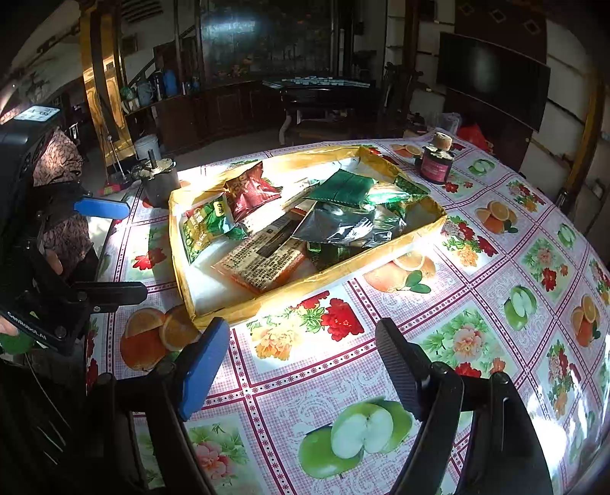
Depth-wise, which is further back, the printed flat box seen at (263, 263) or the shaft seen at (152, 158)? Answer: The shaft
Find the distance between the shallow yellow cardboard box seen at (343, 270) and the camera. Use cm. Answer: About 19.1 cm
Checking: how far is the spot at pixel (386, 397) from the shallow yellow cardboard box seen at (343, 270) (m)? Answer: About 0.108 m
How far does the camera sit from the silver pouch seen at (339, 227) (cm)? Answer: About 19.2 cm
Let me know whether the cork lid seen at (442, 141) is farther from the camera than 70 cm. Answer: Nope
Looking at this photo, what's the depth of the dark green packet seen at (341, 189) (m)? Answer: About 0.214 m
